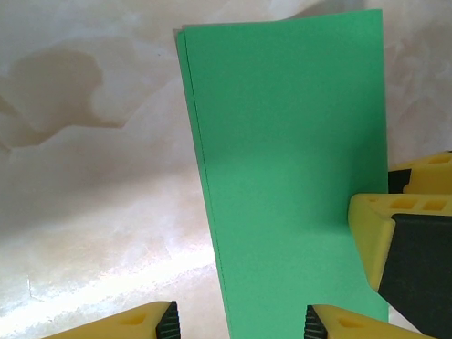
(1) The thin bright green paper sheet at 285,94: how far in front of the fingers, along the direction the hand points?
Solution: 81 mm forward.
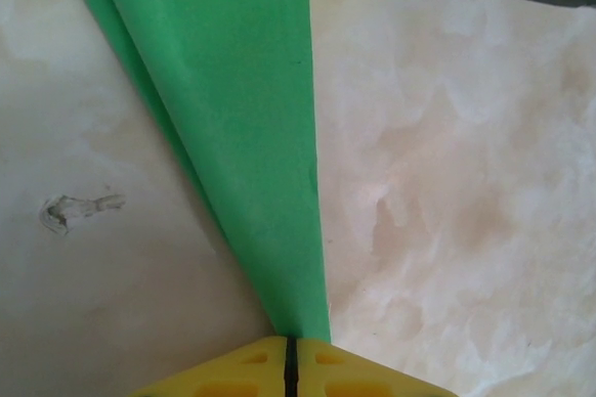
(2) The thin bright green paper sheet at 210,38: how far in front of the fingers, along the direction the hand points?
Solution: 16 mm forward.
